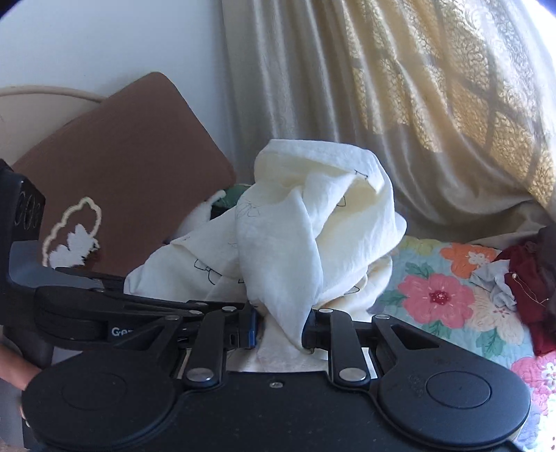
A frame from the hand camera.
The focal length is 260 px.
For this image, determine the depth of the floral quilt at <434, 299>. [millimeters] Approximately 403 millimeters.
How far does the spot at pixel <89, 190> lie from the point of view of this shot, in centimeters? Approximately 37.0 centimeters.
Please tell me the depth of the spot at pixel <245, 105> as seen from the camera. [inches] Approximately 34.9 inches.
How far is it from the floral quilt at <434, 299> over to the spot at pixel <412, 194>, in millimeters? Approximately 420 millimeters.
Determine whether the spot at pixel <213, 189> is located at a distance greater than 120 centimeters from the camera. No.
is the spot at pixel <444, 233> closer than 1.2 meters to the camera Yes.
